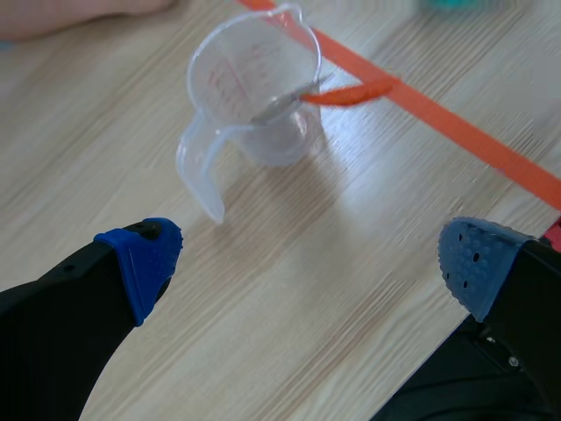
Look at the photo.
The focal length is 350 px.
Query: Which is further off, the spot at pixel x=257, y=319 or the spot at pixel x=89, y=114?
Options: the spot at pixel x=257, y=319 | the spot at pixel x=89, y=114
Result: the spot at pixel x=89, y=114
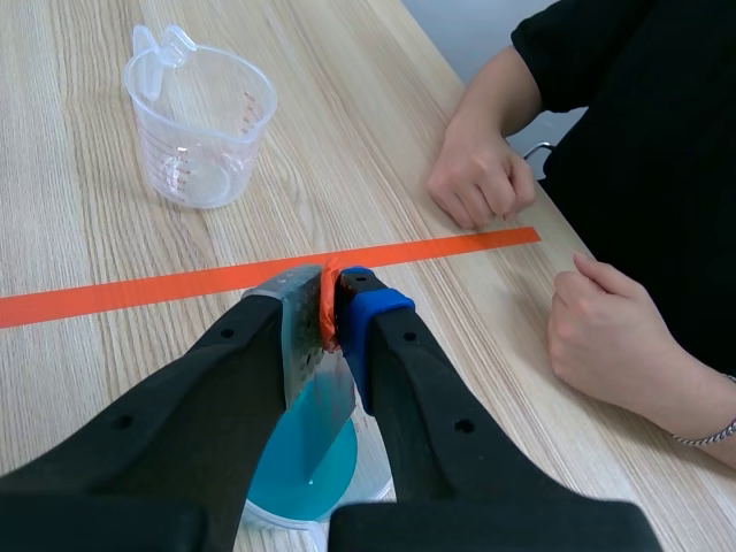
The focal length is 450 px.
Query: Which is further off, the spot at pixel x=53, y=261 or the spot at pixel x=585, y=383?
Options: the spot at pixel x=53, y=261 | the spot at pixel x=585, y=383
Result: the spot at pixel x=585, y=383
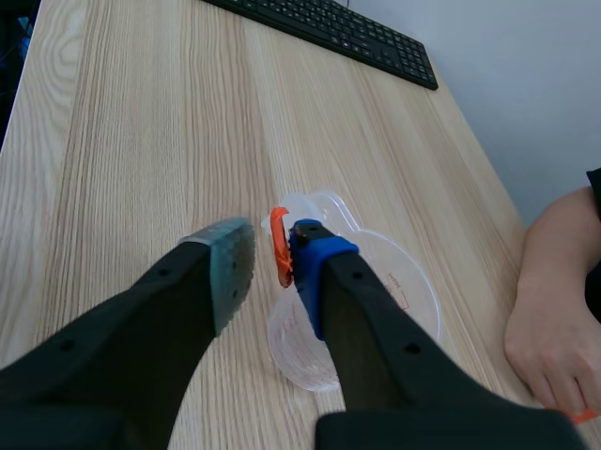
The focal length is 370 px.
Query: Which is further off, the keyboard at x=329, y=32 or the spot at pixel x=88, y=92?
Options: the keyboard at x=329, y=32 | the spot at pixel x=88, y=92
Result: the keyboard at x=329, y=32
